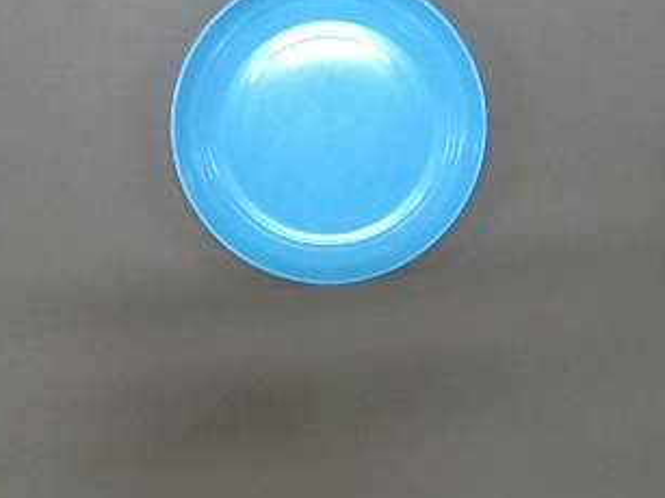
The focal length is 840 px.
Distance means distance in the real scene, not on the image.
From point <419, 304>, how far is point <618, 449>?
179 mm

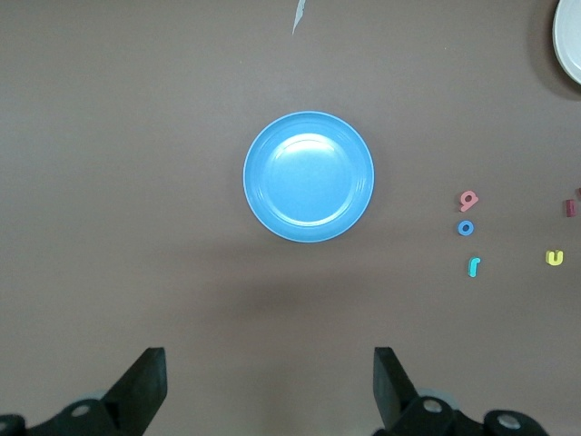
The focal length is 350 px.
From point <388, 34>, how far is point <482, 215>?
321 mm

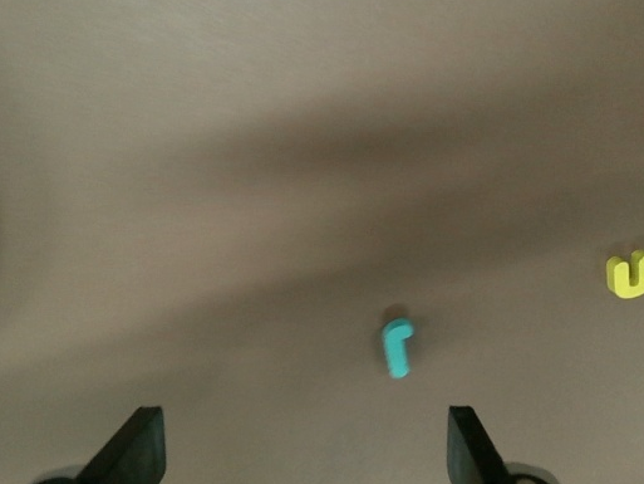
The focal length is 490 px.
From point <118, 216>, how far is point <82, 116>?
48 mm

